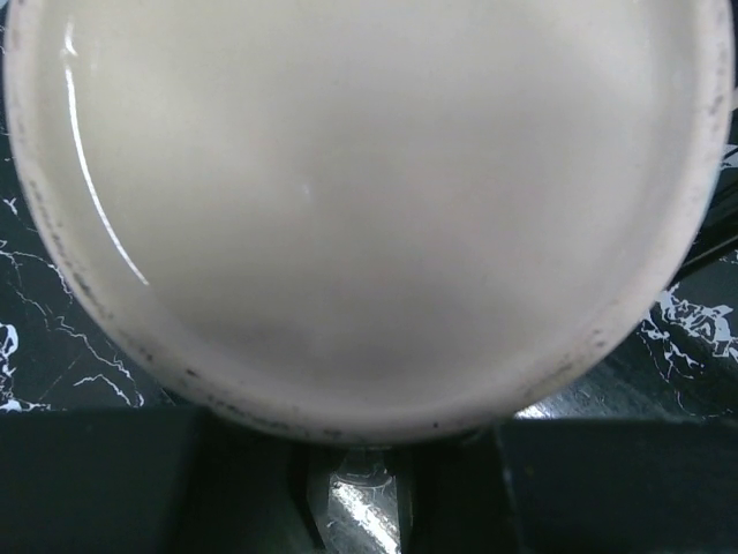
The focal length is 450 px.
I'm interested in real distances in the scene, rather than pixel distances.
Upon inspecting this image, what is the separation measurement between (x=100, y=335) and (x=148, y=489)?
32.0cm

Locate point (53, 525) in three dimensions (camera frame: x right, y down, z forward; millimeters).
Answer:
(-21, 16, 29)

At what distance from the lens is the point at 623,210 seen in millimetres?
53

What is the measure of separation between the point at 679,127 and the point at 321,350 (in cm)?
5.2

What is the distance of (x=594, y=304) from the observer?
49 millimetres

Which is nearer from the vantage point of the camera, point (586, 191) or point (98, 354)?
point (586, 191)

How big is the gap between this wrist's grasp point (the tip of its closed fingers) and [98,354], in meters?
0.239

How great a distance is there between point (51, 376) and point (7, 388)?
3.5cm

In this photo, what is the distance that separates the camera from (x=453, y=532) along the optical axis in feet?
0.185

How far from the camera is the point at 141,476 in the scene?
31mm

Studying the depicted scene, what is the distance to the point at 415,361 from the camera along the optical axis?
0.051m

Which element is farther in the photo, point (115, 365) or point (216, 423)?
point (115, 365)

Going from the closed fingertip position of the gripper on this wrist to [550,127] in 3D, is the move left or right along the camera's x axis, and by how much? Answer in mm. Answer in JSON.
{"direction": "right", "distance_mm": 24}

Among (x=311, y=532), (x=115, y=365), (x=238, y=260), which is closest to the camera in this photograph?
(x=238, y=260)

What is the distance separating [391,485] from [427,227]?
0.243 metres

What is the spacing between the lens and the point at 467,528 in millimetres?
49

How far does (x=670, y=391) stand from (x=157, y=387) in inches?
12.11

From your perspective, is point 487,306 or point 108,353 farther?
point 108,353

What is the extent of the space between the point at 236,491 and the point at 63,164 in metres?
0.039

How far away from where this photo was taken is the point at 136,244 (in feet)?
0.161

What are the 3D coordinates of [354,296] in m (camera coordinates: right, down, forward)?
(-0.002, 0.002, 0.051)

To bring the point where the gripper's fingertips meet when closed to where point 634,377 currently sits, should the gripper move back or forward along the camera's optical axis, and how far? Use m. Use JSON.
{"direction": "forward", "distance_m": 0.099}

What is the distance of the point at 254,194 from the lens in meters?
0.051

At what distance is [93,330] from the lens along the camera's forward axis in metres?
0.304

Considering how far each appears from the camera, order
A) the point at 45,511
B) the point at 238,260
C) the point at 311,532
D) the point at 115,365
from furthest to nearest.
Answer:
the point at 115,365 → the point at 311,532 → the point at 238,260 → the point at 45,511

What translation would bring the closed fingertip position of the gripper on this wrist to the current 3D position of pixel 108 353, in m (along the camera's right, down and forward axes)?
(-0.174, 0.029, 0.151)

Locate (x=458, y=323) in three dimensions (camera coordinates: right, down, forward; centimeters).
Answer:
(1.0, 0.5, 5.1)
